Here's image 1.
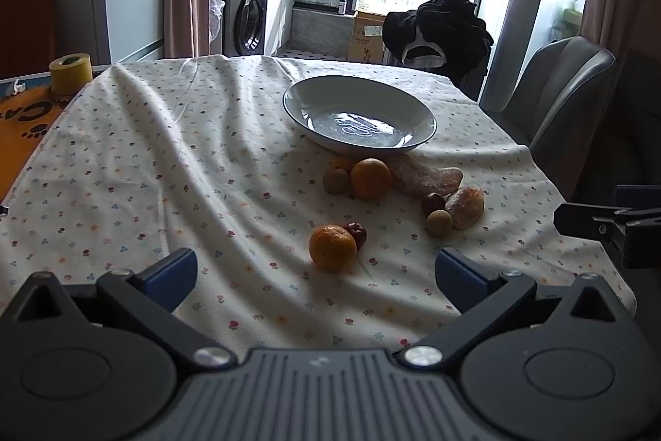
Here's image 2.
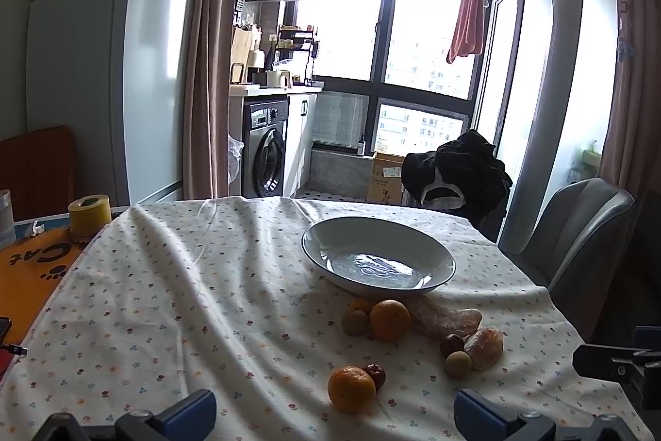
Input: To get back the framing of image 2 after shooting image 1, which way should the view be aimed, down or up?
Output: up
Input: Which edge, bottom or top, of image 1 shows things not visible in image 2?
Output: bottom
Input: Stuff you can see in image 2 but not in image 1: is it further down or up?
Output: up
